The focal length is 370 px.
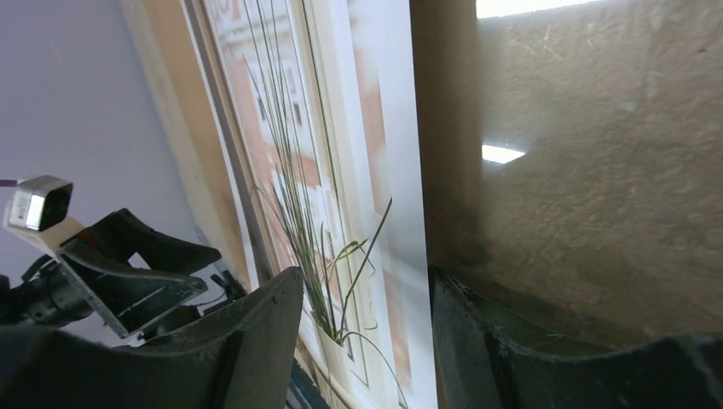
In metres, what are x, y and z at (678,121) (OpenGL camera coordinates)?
(0.061, 0.017, -0.072)

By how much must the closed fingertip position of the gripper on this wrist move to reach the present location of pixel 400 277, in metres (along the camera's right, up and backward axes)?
(0.015, -0.002, -0.006)

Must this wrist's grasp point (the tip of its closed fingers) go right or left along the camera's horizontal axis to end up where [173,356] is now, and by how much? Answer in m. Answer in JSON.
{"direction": "left", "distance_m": 0.024}

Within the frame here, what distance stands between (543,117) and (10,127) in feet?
2.692

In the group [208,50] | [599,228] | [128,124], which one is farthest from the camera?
[128,124]

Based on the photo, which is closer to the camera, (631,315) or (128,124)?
(631,315)

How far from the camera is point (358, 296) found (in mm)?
191

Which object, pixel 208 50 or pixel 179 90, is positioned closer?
pixel 208 50

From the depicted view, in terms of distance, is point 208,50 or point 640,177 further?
point 208,50

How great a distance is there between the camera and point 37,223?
320 mm

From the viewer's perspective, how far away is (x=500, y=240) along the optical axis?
4.73 inches

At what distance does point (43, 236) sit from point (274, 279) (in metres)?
0.327

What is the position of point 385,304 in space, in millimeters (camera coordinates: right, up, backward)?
(8, -44, -171)

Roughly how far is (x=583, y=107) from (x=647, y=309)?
0.170ft

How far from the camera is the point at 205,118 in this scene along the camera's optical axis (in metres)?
0.388

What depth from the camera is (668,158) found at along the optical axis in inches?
2.98

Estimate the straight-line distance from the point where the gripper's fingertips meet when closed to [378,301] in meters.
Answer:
0.033

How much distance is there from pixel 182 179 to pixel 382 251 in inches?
28.07

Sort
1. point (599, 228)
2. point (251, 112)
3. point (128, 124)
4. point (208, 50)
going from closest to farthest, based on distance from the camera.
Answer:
point (599, 228) < point (251, 112) < point (208, 50) < point (128, 124)

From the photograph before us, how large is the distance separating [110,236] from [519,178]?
1.402 ft

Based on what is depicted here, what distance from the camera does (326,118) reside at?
0.163 m

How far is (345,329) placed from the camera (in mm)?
224

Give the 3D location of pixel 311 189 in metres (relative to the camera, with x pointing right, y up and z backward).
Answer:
(-0.030, 0.011, -0.198)

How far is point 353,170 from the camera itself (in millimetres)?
158

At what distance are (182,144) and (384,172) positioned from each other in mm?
552

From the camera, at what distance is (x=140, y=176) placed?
73.5 centimetres

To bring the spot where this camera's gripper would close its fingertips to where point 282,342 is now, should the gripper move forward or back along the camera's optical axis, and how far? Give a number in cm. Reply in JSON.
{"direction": "back", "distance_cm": 4.0}
